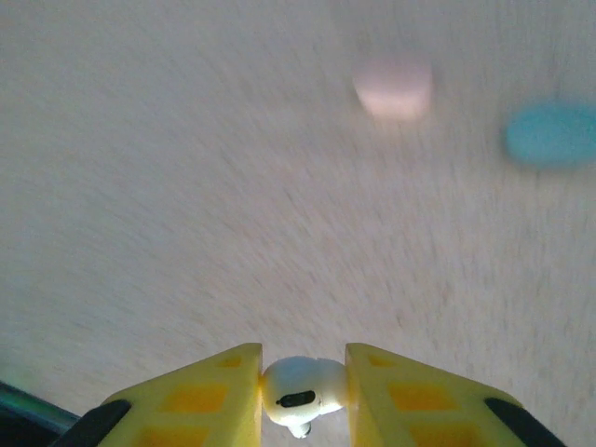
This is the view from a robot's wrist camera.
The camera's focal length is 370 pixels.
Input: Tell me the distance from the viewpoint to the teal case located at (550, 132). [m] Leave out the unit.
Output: 0.236
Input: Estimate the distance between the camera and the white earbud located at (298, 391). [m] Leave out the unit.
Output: 0.084
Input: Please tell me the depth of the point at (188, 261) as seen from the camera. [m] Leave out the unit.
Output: 0.345
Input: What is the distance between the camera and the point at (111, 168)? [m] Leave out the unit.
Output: 0.388
